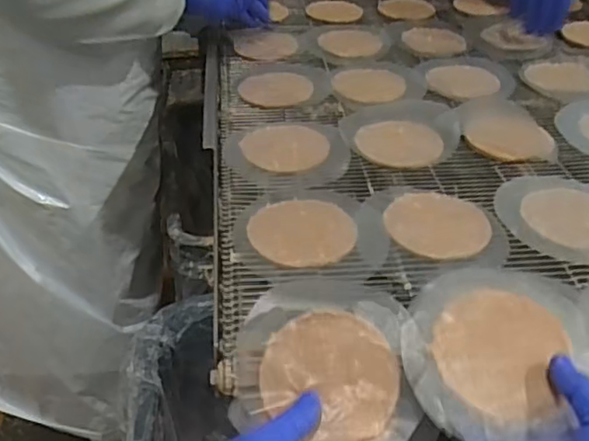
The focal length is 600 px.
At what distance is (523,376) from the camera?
0.366 meters

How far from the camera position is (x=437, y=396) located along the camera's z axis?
358 mm

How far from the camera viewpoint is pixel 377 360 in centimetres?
38.1

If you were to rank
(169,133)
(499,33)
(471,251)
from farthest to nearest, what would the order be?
(169,133) > (499,33) > (471,251)

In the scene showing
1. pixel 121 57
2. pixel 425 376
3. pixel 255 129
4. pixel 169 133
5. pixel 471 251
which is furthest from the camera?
pixel 169 133

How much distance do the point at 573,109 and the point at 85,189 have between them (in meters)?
0.577

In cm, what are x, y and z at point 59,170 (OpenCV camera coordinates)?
(-28.5, -6.1, 72.5)

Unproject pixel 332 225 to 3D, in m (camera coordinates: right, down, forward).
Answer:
(0.031, 0.004, 0.488)

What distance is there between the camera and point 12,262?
2.623 feet

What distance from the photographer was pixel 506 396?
0.358m

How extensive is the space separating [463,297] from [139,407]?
1.076ft

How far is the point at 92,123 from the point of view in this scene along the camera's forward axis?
28.90 inches

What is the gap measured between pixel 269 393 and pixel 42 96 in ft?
1.614

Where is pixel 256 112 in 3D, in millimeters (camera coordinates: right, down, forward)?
(-42, -120, 668)

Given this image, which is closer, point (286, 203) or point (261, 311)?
point (261, 311)

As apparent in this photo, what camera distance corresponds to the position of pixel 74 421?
95.2 cm

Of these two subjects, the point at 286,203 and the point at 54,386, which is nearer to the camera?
the point at 286,203

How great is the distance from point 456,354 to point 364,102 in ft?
1.240

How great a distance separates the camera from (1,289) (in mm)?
828

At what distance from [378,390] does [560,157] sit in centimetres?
35.2

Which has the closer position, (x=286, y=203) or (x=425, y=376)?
(x=425, y=376)

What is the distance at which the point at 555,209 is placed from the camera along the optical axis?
514 mm

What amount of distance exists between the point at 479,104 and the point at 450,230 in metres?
0.190
